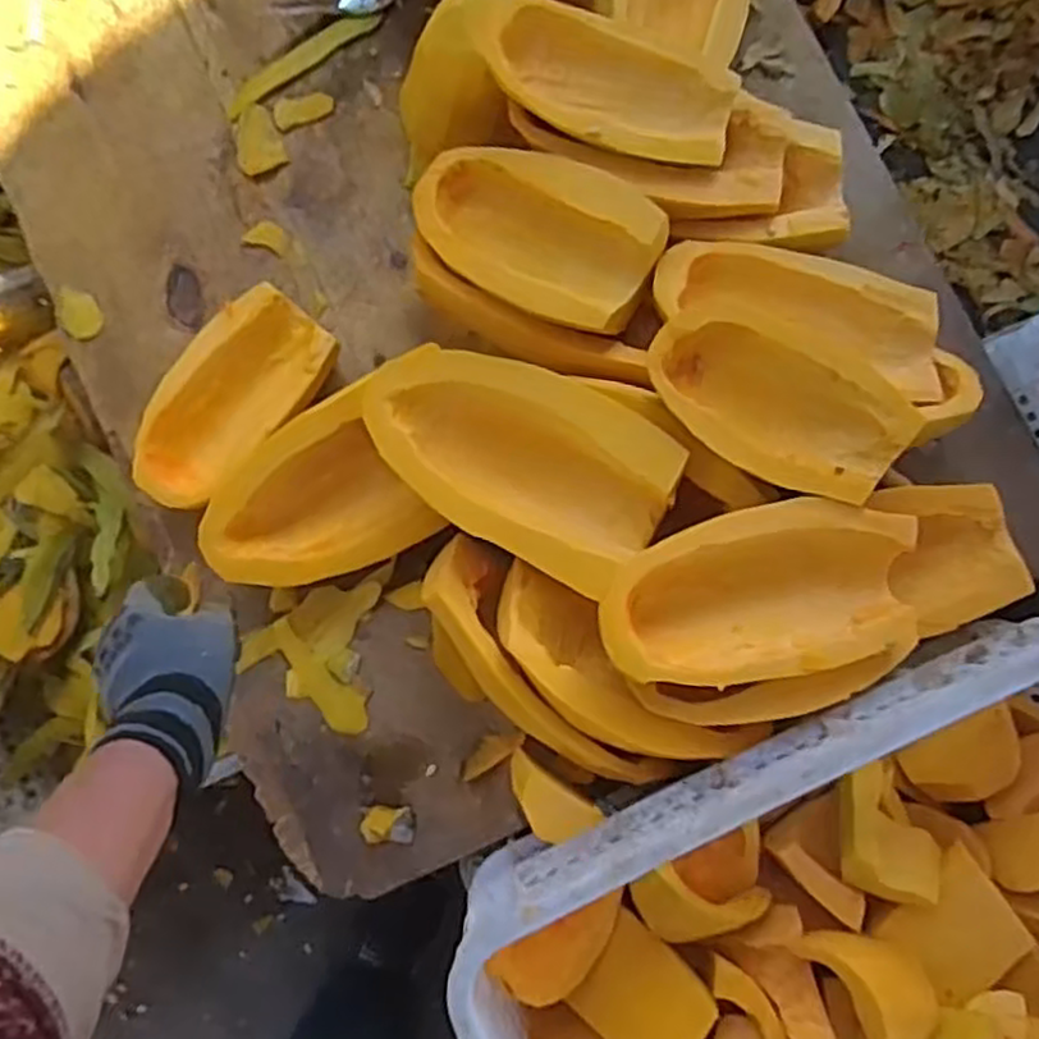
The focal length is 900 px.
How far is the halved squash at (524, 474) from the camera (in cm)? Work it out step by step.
Edges: (369, 382), (653, 537)
Real size ≈ 23.2 cm
Size in the image = √((653 - 369)² + (537 - 382)²) = 324 px
Distance from the camera = focal length × real size / size in the image = 900 × 23.2 / 324 = 64.4 cm
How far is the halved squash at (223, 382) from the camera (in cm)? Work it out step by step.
Edges: (135, 485), (307, 313)
Real size ≈ 19.8 cm
Size in the image = √((307 - 135)² + (485 - 313)²) = 243 px
Distance from the camera = focal length × real size / size in the image = 900 × 19.8 / 243 = 73.3 cm
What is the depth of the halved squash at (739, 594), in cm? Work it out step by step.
Edges: (603, 600), (913, 548)
Real size ≈ 22.5 cm
Size in the image = √((913 - 603)² + (600 - 548)²) = 314 px
Distance from the camera = focal length × real size / size in the image = 900 × 22.5 / 314 = 64.5 cm
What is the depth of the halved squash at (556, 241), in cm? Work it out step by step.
Edges: (422, 174), (644, 286)
Real size ≈ 18.9 cm
Size in the image = √((644 - 422)² + (286 - 174)²) = 249 px
Distance from the camera = focal length × real size / size in the image = 900 × 18.9 / 249 = 68.3 cm
